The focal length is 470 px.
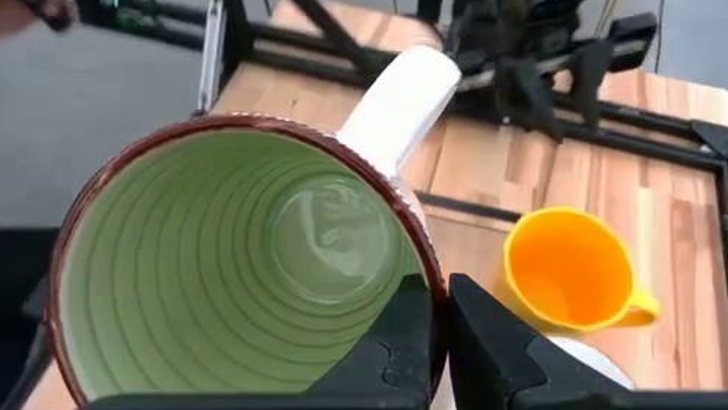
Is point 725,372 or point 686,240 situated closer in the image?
point 725,372

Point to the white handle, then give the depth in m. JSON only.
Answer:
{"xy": [400, 92], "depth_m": 0.127}

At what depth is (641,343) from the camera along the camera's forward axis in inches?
20.75

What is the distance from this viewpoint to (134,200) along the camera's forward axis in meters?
0.12

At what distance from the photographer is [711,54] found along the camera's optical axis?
2.07 metres

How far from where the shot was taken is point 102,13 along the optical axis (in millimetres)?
767

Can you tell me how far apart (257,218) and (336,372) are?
0.10 metres

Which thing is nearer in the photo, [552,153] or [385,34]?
[552,153]

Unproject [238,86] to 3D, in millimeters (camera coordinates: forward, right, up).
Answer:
(741, -190, 180)

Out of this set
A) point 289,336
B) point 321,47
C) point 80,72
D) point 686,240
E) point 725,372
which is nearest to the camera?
point 289,336

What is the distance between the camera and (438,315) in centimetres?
9.4

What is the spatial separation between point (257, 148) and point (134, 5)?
80.2cm

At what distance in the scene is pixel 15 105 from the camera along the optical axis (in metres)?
1.73

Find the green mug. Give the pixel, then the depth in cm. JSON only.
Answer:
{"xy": [238, 275], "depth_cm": 14.8}

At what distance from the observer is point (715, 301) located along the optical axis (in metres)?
0.56

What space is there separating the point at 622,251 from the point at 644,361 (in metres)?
0.28

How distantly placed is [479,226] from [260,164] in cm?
50.4

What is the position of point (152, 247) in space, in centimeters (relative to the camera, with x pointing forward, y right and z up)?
(13.0, -5.6, -1.1)

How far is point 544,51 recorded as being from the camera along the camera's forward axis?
419mm
